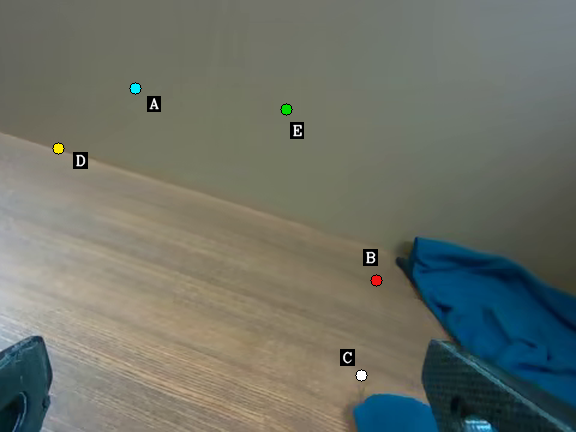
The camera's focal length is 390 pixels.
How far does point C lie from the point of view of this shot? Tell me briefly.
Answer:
0.373 m or so.
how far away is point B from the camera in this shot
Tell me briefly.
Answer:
0.541 m or so.
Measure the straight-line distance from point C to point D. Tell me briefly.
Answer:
That's roughly 0.611 m.
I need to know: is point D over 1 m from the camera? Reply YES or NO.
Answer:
NO
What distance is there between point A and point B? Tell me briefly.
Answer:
About 0.460 m apart.
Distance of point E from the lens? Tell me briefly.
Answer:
Approximately 0.570 m.
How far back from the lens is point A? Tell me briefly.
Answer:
0.585 m or so.
